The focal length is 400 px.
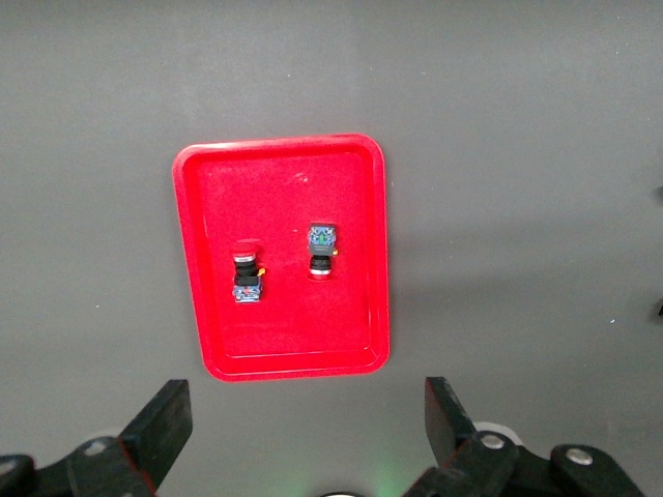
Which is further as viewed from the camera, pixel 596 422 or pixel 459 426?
pixel 596 422

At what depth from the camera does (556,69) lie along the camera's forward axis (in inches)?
19.77

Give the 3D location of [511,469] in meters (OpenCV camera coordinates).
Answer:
(0.042, 0.052, 0.096)

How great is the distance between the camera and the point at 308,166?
52.6 cm

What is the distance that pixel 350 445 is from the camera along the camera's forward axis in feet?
2.120

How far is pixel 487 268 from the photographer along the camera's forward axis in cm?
57.2

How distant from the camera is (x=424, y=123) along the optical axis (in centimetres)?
51.7

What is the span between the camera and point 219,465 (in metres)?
0.652

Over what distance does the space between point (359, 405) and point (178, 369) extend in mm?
283

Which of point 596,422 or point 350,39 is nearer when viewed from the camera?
point 350,39

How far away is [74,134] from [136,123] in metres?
0.082

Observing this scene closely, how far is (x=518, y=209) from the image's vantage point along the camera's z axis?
54.9 centimetres

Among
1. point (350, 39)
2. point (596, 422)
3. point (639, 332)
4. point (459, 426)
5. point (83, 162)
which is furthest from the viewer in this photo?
point (596, 422)

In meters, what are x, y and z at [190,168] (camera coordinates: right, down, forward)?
(-0.184, -0.108, 0.509)

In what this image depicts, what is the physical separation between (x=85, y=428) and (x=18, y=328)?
0.609ft

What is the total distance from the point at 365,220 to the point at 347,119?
0.133 meters

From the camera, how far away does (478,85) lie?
505 mm

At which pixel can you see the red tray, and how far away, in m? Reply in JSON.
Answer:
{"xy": [290, 331], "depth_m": 0.590}
